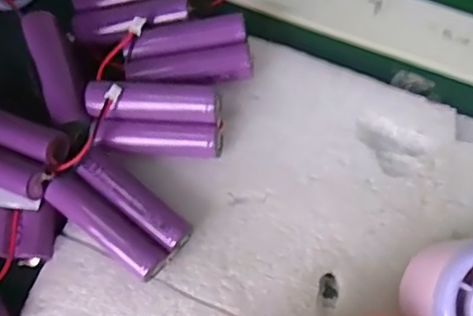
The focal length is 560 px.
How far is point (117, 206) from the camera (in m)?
0.267
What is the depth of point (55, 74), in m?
0.280
